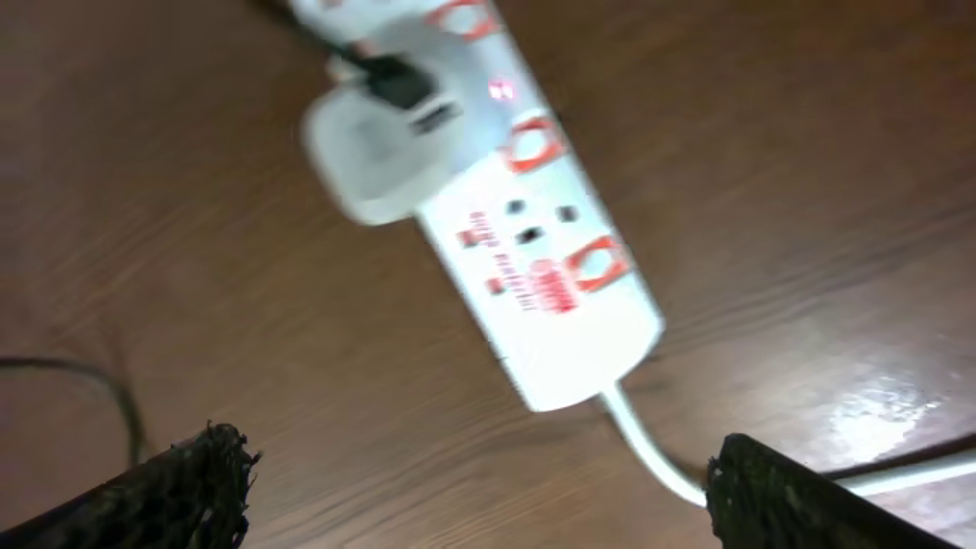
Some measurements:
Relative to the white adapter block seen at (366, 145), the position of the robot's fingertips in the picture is lower.
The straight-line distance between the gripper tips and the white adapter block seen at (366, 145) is 11.6 cm.
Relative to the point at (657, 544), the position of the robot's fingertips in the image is higher.
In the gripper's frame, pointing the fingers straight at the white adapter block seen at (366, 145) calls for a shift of 4.1 cm to the left and 4.0 cm up.
